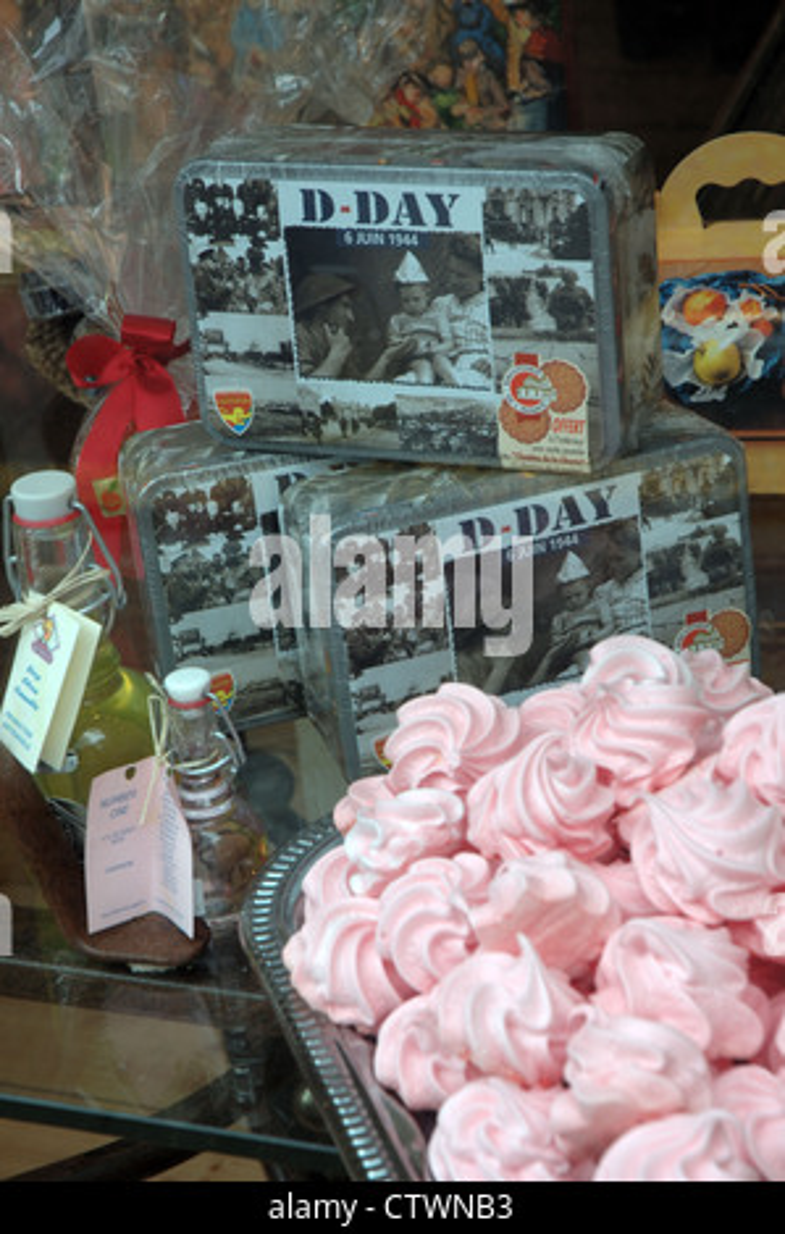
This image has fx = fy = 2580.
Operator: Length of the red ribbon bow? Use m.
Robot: approximately 0.128 m
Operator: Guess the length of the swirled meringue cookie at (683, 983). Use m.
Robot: approximately 0.060 m
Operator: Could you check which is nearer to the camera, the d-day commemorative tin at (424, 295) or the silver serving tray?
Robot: the silver serving tray
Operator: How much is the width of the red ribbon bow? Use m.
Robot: approximately 0.057 m
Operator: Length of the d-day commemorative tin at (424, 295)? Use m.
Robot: approximately 0.207 m
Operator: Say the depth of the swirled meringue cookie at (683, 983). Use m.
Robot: approximately 0.857 m
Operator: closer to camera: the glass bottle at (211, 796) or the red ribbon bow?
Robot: the glass bottle
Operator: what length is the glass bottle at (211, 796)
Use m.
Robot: approximately 0.107 m
